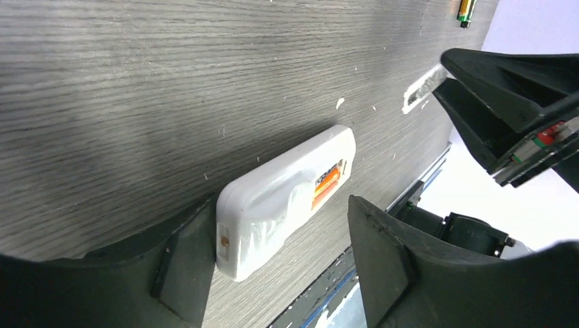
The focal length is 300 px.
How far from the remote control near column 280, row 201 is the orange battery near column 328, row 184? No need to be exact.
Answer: roughly 53 millimeters
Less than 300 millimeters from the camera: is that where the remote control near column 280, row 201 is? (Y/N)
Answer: Y
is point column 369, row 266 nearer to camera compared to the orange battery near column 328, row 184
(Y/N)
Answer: Y
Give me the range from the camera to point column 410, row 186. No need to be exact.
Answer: roughly 510 millimeters
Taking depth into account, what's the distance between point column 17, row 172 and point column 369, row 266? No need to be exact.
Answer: roughly 120 millimeters
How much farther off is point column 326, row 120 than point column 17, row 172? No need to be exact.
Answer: roughly 124 millimeters
